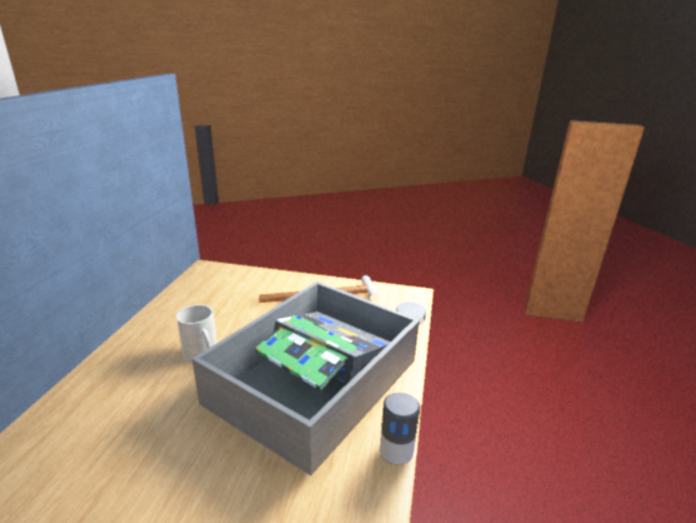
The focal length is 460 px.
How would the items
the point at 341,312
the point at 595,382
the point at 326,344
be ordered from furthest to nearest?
the point at 595,382
the point at 341,312
the point at 326,344

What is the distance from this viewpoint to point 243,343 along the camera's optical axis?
1.014m

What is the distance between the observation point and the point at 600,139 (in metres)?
2.126

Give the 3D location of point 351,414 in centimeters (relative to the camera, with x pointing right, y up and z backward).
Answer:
(0.7, -29.7, -88.8)

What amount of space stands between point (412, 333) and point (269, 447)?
394 millimetres

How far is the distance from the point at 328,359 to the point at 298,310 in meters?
0.241

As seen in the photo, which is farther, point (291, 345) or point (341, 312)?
point (341, 312)

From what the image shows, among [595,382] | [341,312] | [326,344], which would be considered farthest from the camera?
[595,382]

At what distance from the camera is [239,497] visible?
2.539 ft

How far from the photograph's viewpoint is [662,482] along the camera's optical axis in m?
1.621

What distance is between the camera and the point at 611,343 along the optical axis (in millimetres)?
2365

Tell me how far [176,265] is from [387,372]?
0.795m

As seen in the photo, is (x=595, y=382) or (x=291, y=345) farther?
(x=595, y=382)

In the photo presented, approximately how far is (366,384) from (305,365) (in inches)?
5.13

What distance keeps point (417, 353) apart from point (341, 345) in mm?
256

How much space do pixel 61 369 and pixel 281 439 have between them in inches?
21.74

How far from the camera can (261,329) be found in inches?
41.55

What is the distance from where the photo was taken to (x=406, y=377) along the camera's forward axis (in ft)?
3.477

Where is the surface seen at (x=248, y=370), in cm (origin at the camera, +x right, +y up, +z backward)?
(-22.9, -25.1, -105.5)

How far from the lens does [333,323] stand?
3.662 ft

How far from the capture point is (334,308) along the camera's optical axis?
3.916 ft

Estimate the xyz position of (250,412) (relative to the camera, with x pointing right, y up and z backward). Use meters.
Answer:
(-0.182, -0.281, -0.856)

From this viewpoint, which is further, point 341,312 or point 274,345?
point 341,312
